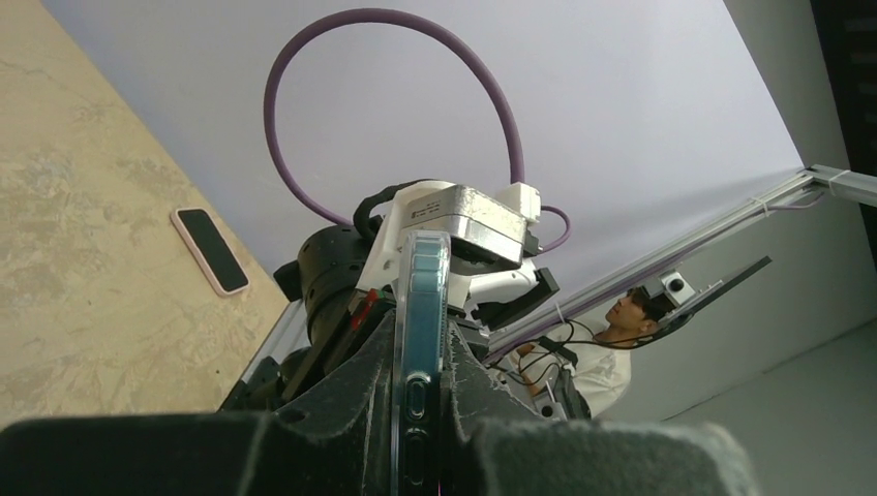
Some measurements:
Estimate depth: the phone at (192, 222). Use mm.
Approximately 688 mm
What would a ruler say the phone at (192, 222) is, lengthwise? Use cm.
Approximately 15.4 cm
